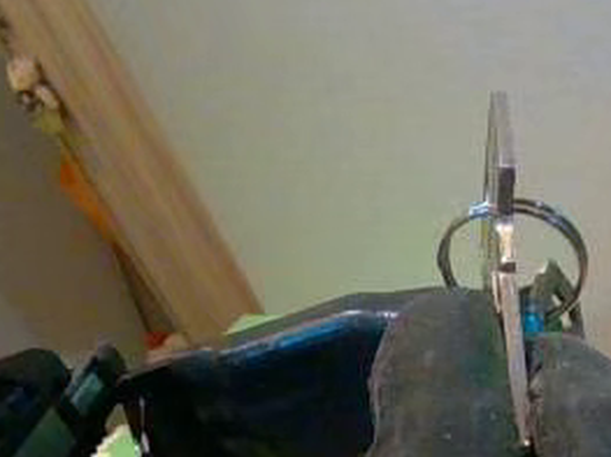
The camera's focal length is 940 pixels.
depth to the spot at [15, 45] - 1.038 m
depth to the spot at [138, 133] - 1.010 m
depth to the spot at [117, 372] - 0.164 m
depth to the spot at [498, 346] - 0.086 m
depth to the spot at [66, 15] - 0.986 m
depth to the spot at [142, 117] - 1.021 m
